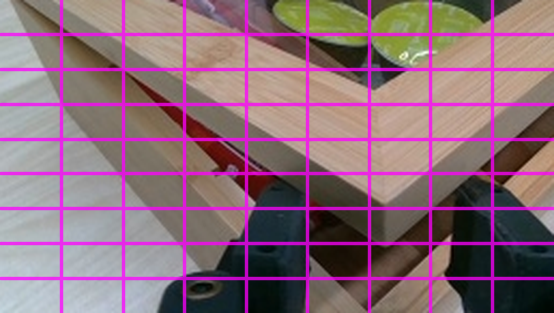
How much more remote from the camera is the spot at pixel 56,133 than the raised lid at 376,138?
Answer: Approx. 190 millimetres
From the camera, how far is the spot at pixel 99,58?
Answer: Approx. 200 millimetres
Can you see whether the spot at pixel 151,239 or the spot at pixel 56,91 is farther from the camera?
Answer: The spot at pixel 56,91
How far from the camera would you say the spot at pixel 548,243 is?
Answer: Approx. 68 millimetres
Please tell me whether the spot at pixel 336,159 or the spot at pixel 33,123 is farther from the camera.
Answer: The spot at pixel 33,123
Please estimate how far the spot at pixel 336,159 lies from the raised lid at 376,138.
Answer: Approx. 9 millimetres
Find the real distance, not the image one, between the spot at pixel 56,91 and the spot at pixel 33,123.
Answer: Approx. 25 millimetres
